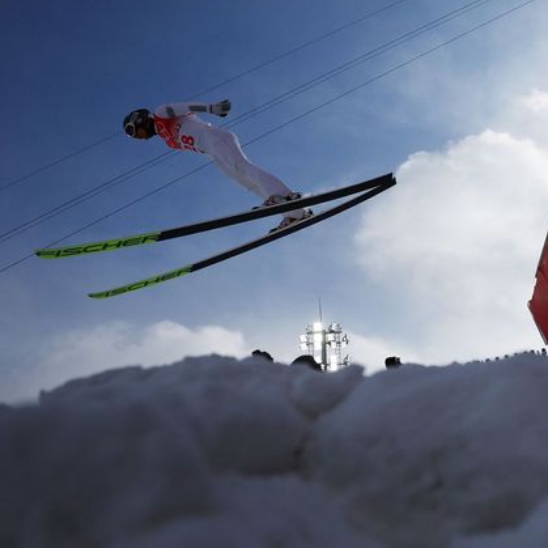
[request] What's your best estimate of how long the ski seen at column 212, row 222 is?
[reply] 2.34 metres
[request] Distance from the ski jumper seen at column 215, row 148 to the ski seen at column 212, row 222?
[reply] 0.57 metres
